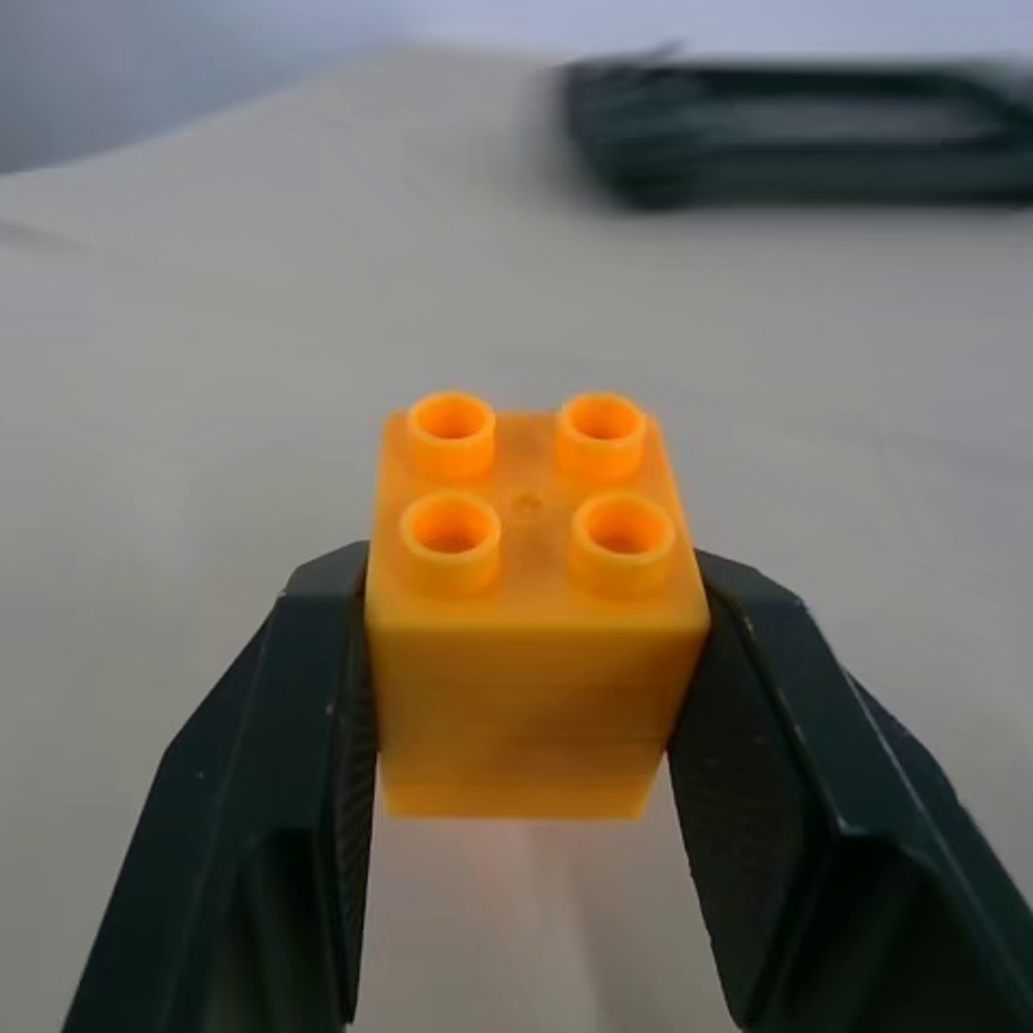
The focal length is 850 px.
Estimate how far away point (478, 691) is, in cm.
8.2
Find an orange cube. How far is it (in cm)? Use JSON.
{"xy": [532, 605], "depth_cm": 7.7}
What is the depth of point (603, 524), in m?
0.081
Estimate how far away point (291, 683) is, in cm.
6.7
